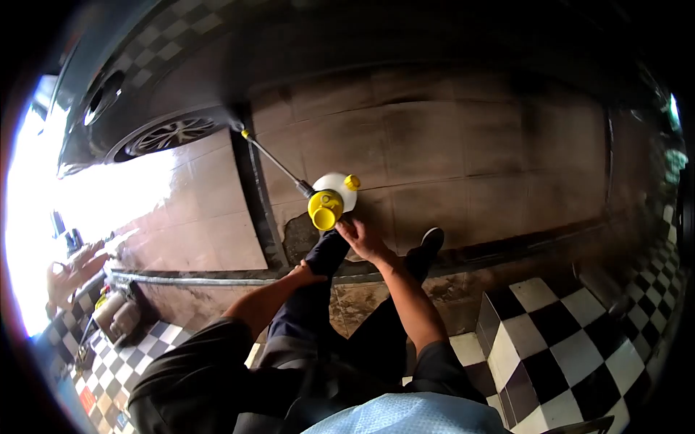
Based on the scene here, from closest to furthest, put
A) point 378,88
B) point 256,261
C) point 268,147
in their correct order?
1. point 378,88
2. point 268,147
3. point 256,261

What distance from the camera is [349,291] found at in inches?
49.26

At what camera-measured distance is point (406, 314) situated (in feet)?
1.390

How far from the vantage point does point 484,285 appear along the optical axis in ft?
3.872

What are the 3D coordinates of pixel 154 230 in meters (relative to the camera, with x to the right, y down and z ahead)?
(-1.642, 0.095, 1.300)

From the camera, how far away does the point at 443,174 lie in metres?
1.000

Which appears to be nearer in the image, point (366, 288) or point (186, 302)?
point (366, 288)

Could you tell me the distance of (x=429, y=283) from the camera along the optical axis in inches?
46.68

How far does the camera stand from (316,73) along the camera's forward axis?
89.4 centimetres

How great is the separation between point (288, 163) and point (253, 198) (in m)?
0.276

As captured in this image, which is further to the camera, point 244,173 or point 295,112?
point 244,173

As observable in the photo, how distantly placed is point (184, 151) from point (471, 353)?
7.685ft

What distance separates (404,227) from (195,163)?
129.5 centimetres

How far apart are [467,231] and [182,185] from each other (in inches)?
69.56

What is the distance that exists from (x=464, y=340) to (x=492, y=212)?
0.999m

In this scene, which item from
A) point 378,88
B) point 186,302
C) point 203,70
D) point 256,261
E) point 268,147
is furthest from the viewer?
point 186,302

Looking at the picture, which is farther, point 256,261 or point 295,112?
point 256,261

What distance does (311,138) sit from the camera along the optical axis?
1.005 m

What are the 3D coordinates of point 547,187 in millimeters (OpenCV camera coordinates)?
(1108, -178, 898)

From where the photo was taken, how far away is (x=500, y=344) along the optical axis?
2.846 feet

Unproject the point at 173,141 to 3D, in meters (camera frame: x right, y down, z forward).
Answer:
(-0.918, -0.398, 0.813)

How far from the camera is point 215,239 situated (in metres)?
1.198

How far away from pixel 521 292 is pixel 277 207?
59.88 inches
